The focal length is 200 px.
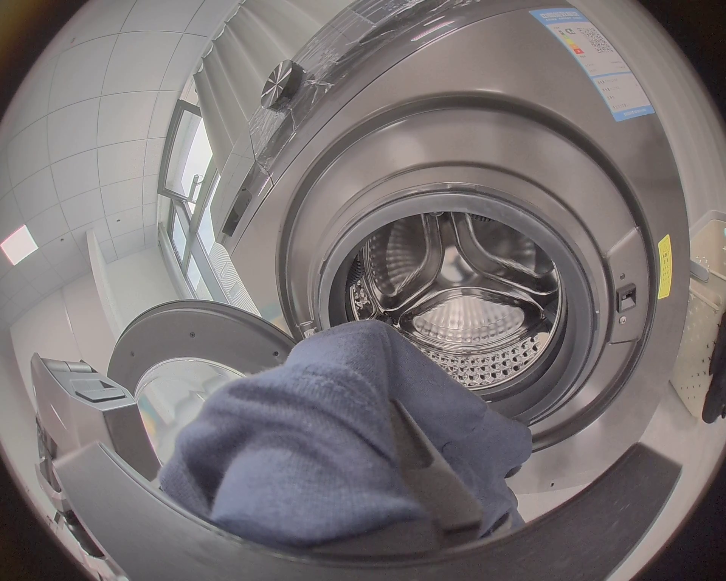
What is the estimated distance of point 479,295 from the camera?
1.381ft

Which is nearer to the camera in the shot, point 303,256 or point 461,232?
point 303,256

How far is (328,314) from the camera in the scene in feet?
0.83

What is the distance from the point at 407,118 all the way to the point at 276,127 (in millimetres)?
137

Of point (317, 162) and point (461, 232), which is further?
point (461, 232)

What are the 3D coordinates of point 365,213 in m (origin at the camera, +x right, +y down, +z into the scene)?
(0.001, -0.070, 0.174)

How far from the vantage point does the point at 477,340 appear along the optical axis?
0.45m

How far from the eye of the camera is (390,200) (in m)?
0.16

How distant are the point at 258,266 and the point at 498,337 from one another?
53.7cm

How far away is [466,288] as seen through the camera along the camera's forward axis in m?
0.43

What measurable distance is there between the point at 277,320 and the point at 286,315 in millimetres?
37

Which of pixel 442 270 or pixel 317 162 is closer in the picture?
pixel 317 162

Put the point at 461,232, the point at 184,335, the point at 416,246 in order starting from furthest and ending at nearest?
1. the point at 416,246
2. the point at 461,232
3. the point at 184,335

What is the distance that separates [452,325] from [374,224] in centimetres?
41.4

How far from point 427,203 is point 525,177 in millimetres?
78

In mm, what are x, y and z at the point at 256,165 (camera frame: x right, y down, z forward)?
(-129, -150, 193)

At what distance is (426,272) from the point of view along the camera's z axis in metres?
0.46

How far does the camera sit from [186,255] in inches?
90.38

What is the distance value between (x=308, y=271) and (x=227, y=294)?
264.1 centimetres

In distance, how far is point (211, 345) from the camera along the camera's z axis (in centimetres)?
23.2

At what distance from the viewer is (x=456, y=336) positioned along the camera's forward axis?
48.1 cm

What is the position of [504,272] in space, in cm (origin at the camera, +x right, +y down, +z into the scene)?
(30.8, -3.8, 37.3)

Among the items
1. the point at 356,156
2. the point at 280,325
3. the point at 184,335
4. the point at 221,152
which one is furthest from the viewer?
the point at 221,152
